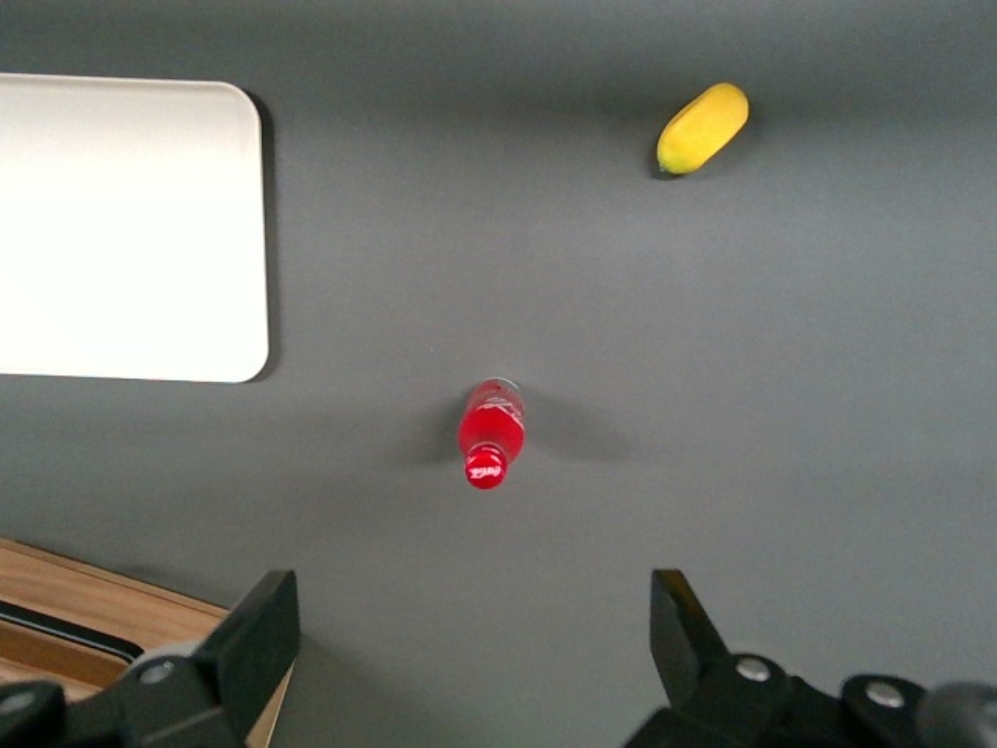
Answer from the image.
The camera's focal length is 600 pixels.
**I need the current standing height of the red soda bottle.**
I'd say 186mm.

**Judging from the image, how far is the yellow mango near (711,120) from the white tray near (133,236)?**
About 521mm apart.

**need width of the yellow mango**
The yellow mango: about 45mm.

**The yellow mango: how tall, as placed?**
It stands 49mm high.

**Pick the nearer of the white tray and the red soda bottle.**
The red soda bottle sits closer.

